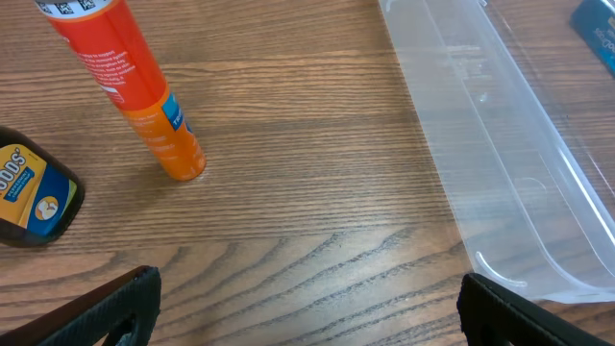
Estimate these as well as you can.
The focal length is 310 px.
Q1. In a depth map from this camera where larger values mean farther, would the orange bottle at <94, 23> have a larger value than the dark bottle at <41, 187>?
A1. No.

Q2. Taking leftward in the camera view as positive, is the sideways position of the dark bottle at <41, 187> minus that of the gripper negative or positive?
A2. Positive.

